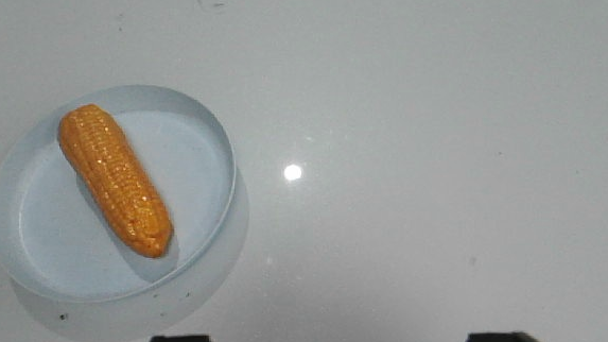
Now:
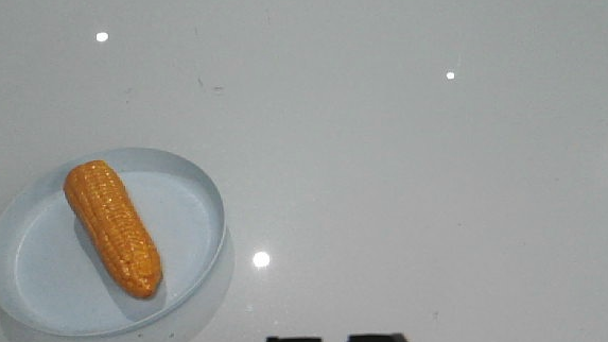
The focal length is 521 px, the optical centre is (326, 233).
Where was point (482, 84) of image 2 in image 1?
out of view
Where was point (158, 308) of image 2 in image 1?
[172, 267]
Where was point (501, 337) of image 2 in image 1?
[548, 282]
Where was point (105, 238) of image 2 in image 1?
[106, 195]
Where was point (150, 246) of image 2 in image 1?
[154, 201]
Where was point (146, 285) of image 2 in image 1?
[155, 244]
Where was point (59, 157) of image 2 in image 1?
[53, 101]
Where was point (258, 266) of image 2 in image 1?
[277, 213]
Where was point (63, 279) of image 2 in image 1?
[70, 239]
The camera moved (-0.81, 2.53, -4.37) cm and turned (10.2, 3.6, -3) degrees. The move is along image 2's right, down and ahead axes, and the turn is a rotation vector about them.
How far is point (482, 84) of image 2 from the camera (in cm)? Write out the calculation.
In image 1: out of view, so can't triangulate
Depth by eye ≈ 55.5 cm
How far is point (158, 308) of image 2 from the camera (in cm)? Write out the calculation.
In image 1: (172, 267)
Lens distortion: small
Without the rotation = (172, 267) rotated by (-10.2, -3.6, 3) degrees = (127, 354)
Disparity in y = 354 − 308 = 46 px
Pixels from centre = 354 − 233 = 121 px
Depth = (focal length × move down − pixels from centre × move ahead) ÷ disparity = (521 × 2.53 − 121 × (-4.37)) ÷ 46 = (1318.13 − (-528.77)) ÷ 46 = 1846.9 ÷ 46 = 40.1 cm
